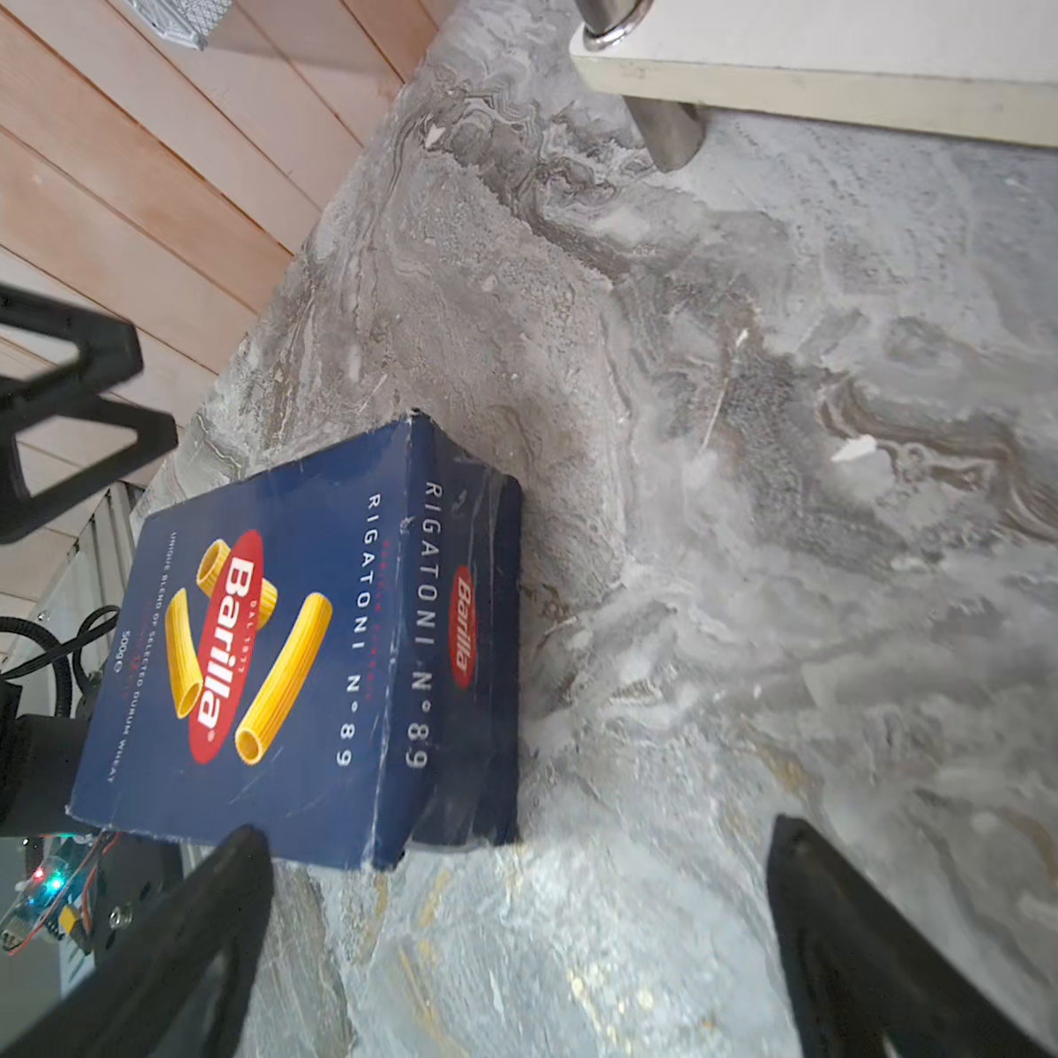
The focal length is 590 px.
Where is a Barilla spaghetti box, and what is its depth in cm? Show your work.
Pixel: (308, 703)
Opposite edges: (291, 859), (300, 459)
Apparent size = √((300 - 291)² + (859 - 459)²) = 400 px
Actual size ≈ 14.0 cm
Depth = focal length · actual size / apparent size = 590 · 14.0 / 400 = 20.6 cm
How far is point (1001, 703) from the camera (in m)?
0.148
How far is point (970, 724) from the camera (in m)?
0.151
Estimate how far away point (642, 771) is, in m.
0.195
